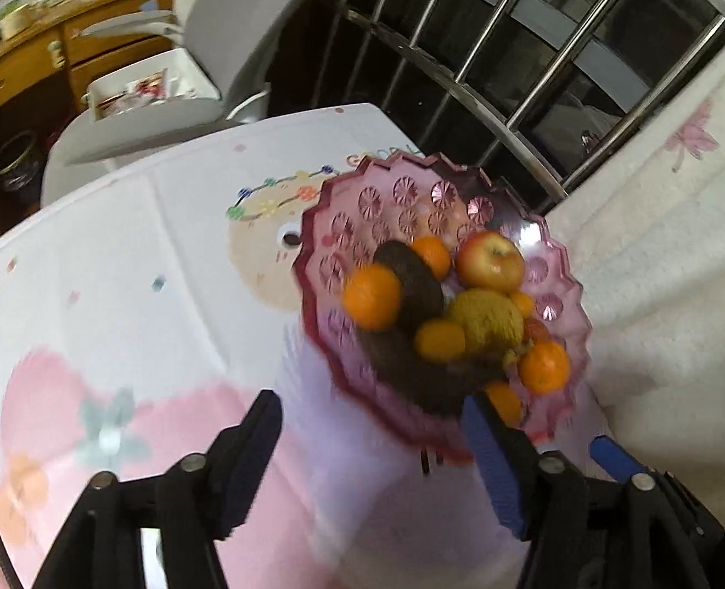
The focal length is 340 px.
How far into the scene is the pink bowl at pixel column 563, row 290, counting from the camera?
Seen from the camera, the pink bowl at pixel column 563, row 290 lies at a depth of 30.2 cm.
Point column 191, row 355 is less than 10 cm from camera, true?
Nope
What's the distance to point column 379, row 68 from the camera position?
The camera's distance to point column 379, row 68 comes out to 54.8 cm.
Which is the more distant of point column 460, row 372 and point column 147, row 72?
For point column 460, row 372 versus point column 147, row 72, the deeper object is point column 147, row 72.
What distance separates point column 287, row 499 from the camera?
As far as I can tell, point column 287, row 499 is 21.1 cm from the camera.
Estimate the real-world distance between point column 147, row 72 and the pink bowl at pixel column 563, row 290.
From point column 147, row 72 to the pink bowl at pixel column 563, row 290 it is 92.4 cm.
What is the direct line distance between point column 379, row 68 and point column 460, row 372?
The distance from point column 379, row 68 to point column 460, row 372 is 58.8 cm.
